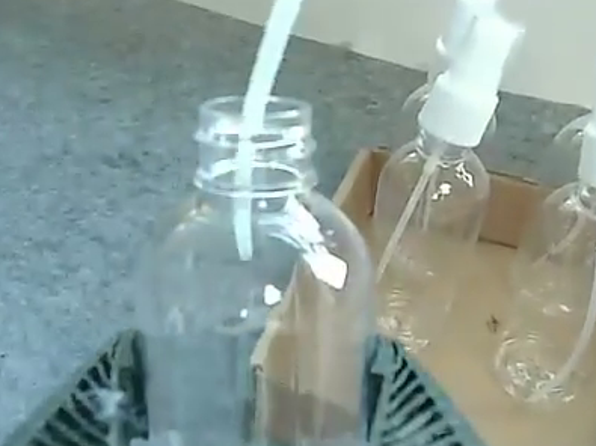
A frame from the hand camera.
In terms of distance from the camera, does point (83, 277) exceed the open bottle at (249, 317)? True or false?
True.
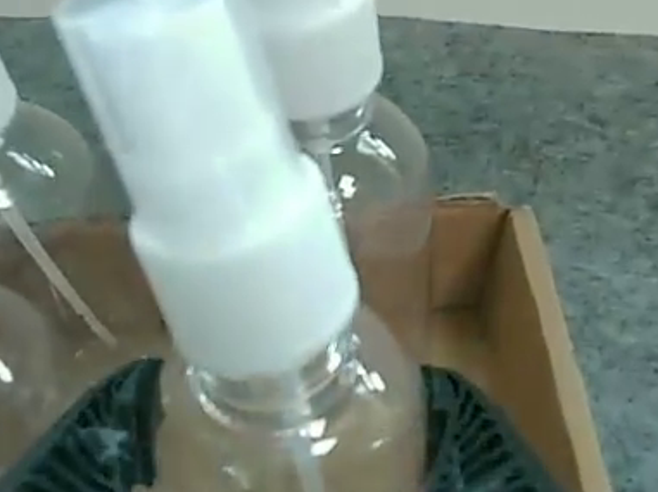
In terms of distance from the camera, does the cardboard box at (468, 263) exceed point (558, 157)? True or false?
False.
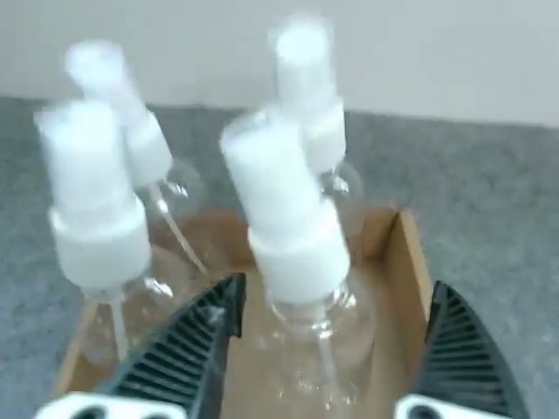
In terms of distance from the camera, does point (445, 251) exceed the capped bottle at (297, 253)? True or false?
True.
